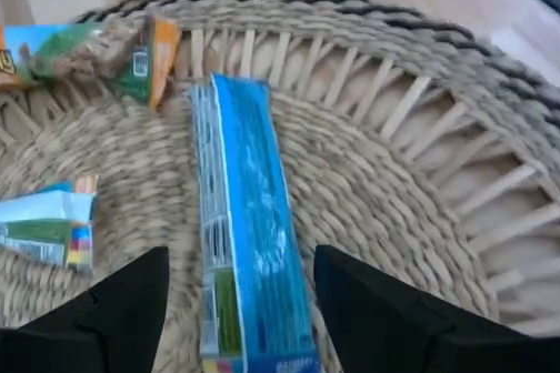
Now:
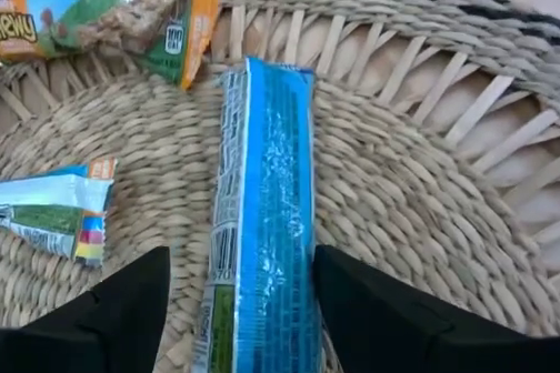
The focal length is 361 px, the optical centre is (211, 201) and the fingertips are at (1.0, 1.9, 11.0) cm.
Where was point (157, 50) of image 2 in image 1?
[126, 74]
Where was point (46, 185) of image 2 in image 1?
[35, 202]
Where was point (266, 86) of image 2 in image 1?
[231, 96]
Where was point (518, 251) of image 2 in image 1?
[443, 222]
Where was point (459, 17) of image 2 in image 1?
[384, 28]
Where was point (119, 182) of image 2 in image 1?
[101, 194]
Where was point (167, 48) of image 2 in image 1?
[135, 72]
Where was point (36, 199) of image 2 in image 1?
[27, 215]
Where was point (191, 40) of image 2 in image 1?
[156, 63]
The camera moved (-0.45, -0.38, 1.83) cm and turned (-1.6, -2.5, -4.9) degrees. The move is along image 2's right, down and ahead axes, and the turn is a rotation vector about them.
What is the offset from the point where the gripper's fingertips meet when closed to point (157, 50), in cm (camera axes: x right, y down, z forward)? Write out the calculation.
In image 1: (126, 74)
Lens distortion: small
Without the rotation = (126, 74) rotated by (1.6, 2.5, 4.9) degrees = (153, 58)
Parallax in y = 58 − 50 = 8 px, too small to triangulate
Estimated depth ≈ 15.5 cm
Right of the camera = (x − centre x) × depth ÷ focal length = (157 − 211) × 15.5 ÷ 361 = -2.3 cm
Down from the camera = (y − centre y) × depth ÷ focal length = (50 − 201) × 15.5 ÷ 361 = -6.5 cm
Offset = (right, down, depth) − fingertips = (-2.3, -6.5, 15.5) − (1.0, 1.9, 11.0) = (-3.3, -8.4, 4.5) cm
Between the fingers? no
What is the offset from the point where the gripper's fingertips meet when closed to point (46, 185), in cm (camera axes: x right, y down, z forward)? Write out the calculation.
In image 1: (35, 202)
Lens distortion: small
Without the rotation = (35, 202) rotated by (1.6, 2.5, 4.9) degrees = (55, 178)
Parallax in x = 55 − 46 = 9 px, too small to triangulate
Estimated depth ≈ 13.8 cm
Right of the camera = (x − centre x) × depth ÷ focal length = (46 − 211) × 13.8 ÷ 361 = -6.3 cm
Down from the camera = (y − centre y) × depth ÷ focal length = (185 − 201) × 13.8 ÷ 361 = -0.6 cm
Offset = (right, down, depth) − fingertips = (-6.3, -0.6, 13.8) − (1.0, 1.9, 11.0) = (-7.3, -2.5, 2.8) cm
Between the fingers? no
